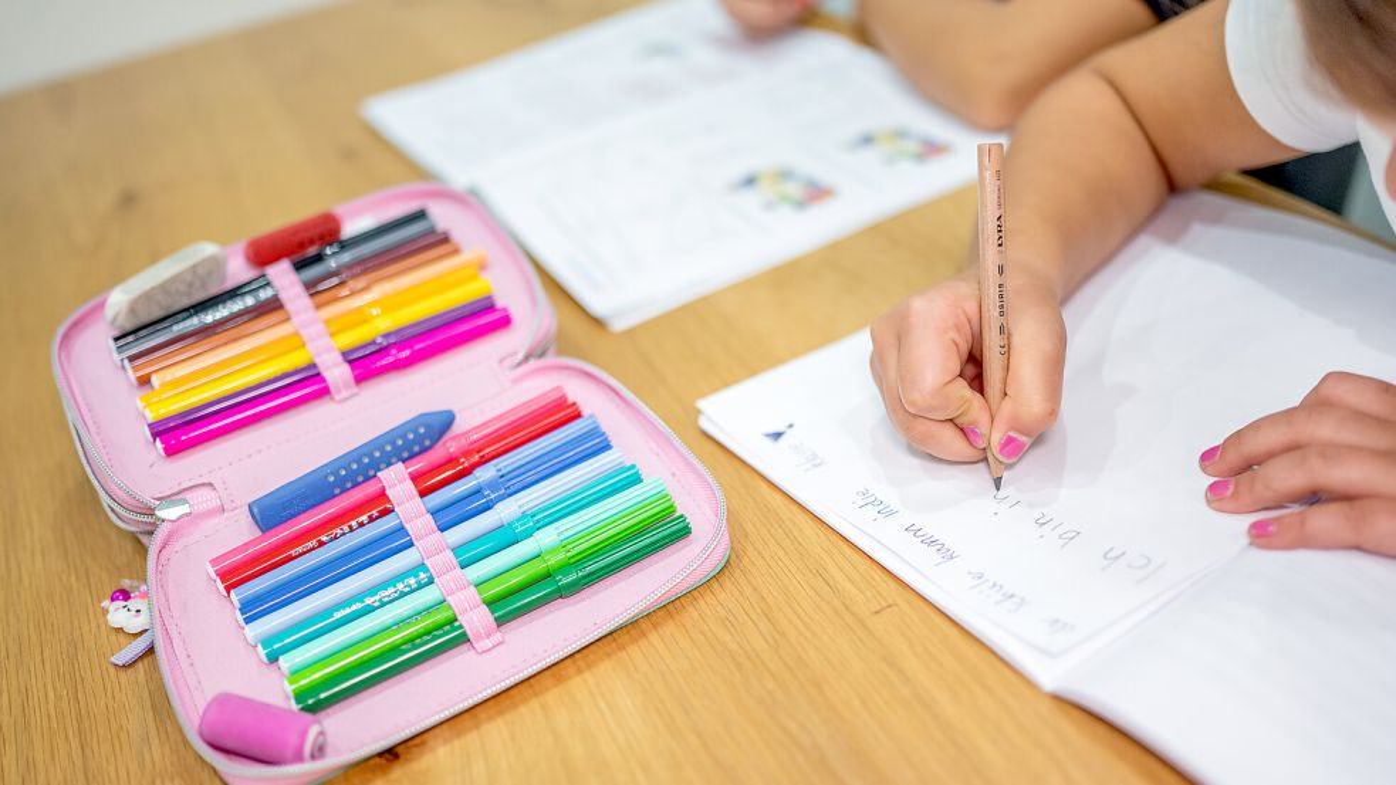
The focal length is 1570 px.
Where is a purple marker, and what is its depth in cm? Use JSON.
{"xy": [311, 369], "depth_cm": 56.9}
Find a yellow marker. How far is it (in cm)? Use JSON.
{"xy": [342, 339], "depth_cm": 57.4}
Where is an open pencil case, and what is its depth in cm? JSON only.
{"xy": [325, 429], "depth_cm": 56.0}
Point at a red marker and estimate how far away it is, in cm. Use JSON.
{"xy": [374, 496], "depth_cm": 51.7}
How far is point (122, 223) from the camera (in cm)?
75.1
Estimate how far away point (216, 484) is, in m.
0.540
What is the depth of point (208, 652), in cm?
48.7
